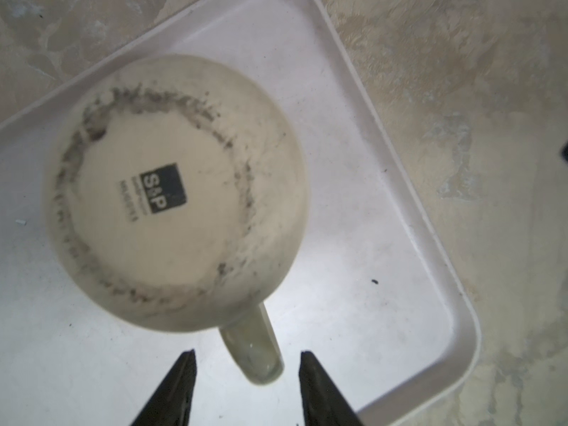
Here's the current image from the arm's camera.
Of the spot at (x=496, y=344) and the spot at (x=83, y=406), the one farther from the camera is the spot at (x=496, y=344).
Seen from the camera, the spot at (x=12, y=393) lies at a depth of 13 cm.
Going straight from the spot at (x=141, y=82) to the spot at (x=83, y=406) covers 20 cm.
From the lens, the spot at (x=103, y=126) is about 6 cm away.
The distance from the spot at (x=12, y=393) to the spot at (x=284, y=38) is 28 cm.
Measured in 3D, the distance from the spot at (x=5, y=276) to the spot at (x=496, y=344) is 33 cm.
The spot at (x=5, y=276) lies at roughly 13 cm from the camera.
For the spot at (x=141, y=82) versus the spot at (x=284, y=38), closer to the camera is the spot at (x=141, y=82).
